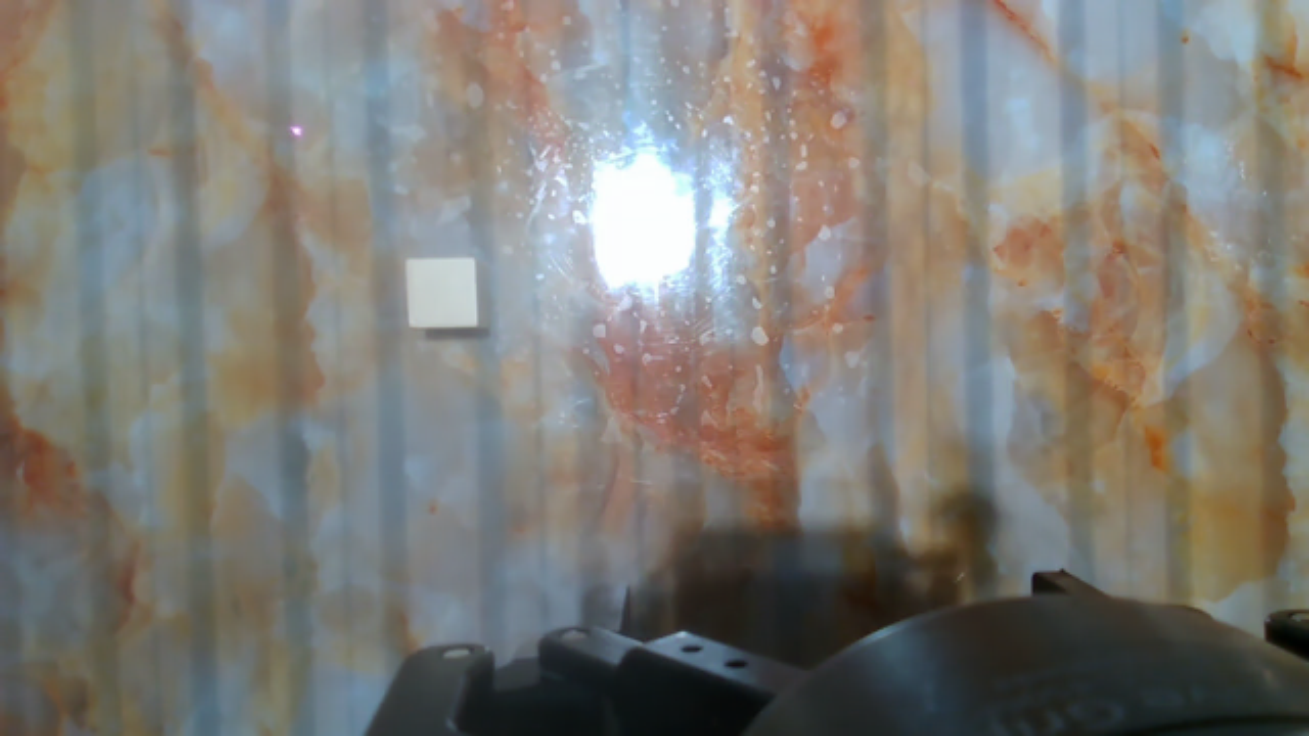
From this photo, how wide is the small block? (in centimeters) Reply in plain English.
Around 3.0 centimeters, I'd say.
